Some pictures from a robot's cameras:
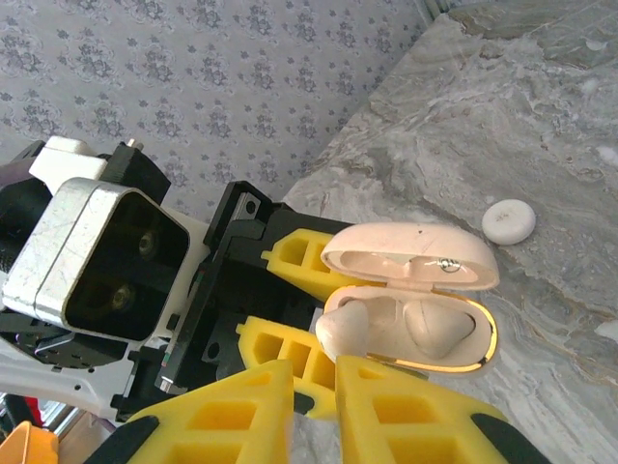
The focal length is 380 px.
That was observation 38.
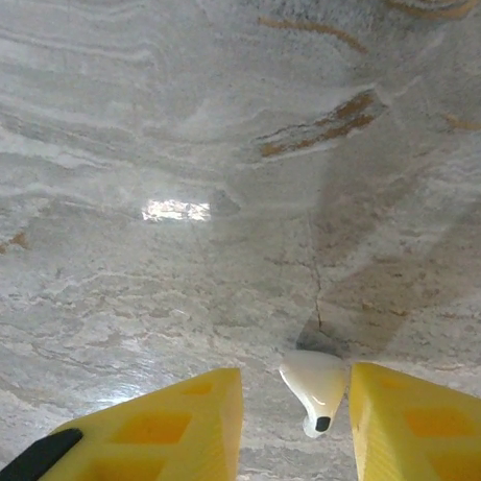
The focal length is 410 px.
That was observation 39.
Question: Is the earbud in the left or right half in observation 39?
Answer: right

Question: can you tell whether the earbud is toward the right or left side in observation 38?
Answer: right

